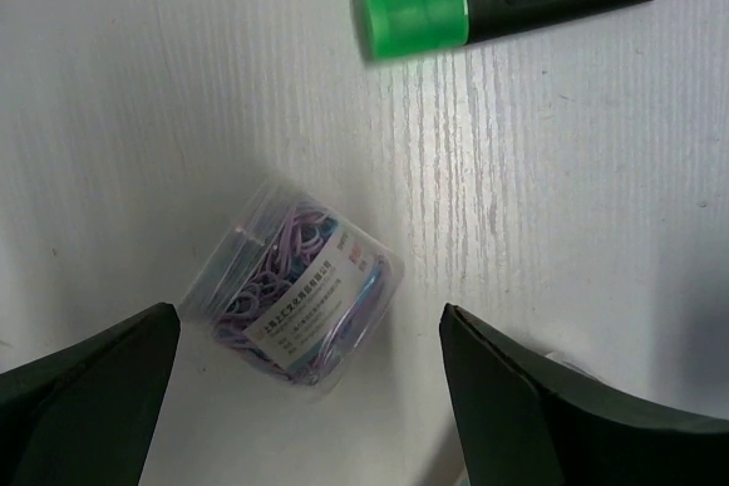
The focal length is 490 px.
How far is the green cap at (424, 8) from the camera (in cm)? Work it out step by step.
Actual size ≈ 3.3 cm
Endpoints: (366, 19), (466, 1)
Size in the image = sqrt((466 - 366)^2 + (19 - 1)^2) = 102 px
Distance = focal length * actual size / size in the image = 490 * 3.3 / 102 = 15.9 cm
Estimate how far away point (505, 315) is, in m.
0.200
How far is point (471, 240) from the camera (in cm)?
19.3
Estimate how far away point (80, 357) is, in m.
0.100
